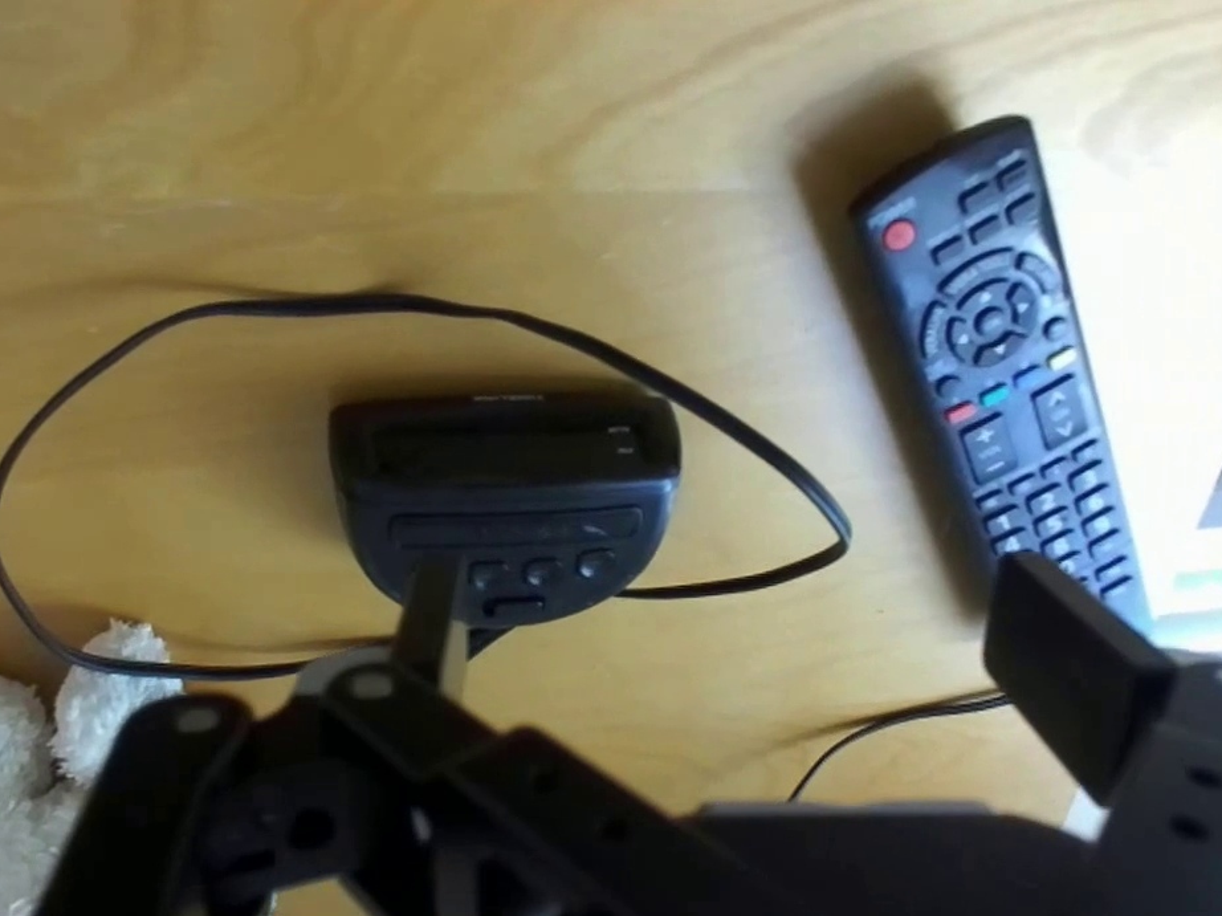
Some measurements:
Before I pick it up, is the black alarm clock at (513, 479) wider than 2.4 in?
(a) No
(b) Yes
(b)
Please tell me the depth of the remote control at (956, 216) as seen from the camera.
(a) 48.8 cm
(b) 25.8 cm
(b)
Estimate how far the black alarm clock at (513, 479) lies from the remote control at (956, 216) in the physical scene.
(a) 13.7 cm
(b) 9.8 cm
(a)
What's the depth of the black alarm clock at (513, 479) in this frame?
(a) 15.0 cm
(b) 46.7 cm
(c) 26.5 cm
(c)
